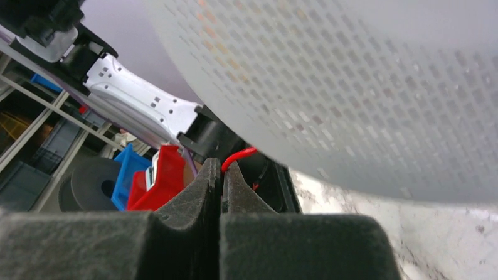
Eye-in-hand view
Laterally, the perforated white disc lies away from the gripper tips by four centimetres to the right.
